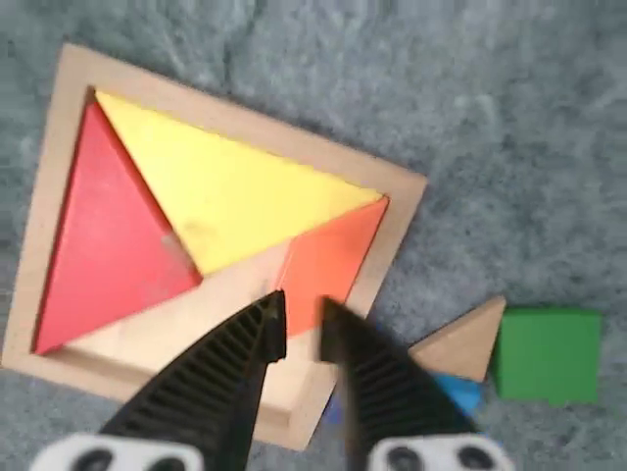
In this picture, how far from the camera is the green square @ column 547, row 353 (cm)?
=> ~16.8 cm
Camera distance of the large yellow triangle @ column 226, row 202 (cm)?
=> ~15.1 cm
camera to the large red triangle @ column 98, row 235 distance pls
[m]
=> ~0.154 m
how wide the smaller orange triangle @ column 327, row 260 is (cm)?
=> ~2.6 cm
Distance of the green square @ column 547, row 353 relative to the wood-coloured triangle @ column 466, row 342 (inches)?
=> ~1.2 in
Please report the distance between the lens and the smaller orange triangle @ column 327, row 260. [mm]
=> ~158 mm
